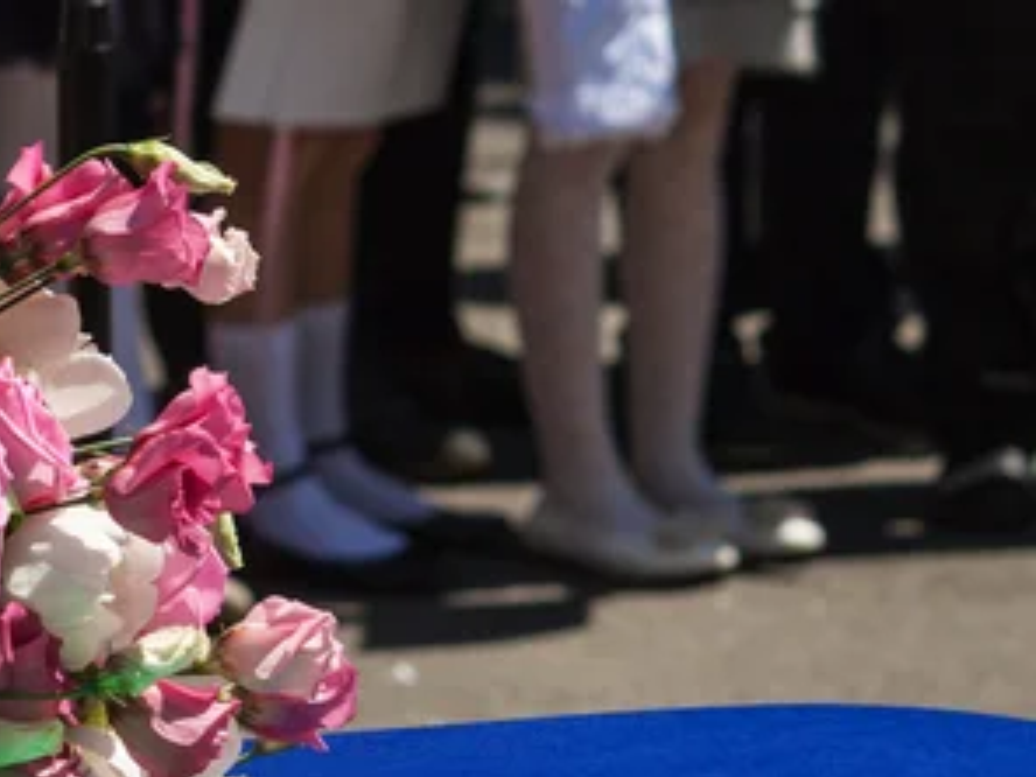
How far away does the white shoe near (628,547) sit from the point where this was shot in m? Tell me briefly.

Roughly 3.84 m.

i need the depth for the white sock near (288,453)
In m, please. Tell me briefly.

3.72 m, roughly.

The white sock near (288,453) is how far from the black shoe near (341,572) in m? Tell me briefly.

It's about 0.10 m.

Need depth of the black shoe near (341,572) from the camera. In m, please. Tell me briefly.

Roughly 3.77 m from the viewpoint.

